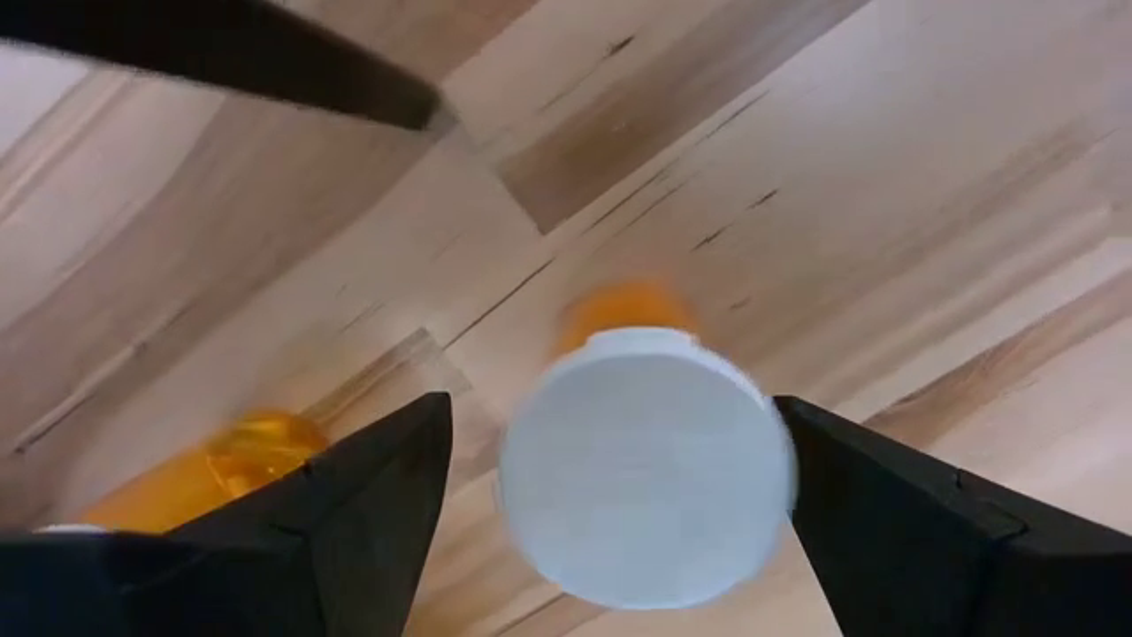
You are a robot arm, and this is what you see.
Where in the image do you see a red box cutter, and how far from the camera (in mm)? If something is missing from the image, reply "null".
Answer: null
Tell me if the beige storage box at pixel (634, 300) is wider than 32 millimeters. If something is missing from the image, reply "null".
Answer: null
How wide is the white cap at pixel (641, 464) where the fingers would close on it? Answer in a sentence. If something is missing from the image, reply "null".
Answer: The white cap at pixel (641, 464) has a width of 46 millimeters.
